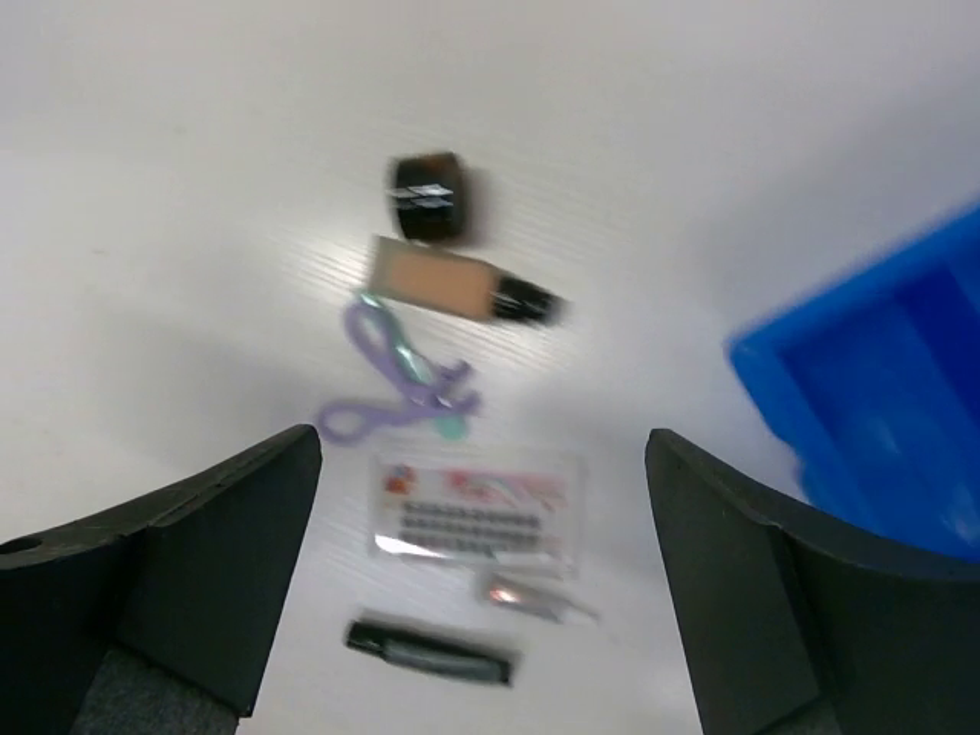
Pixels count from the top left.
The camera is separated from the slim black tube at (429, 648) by 13.3in.
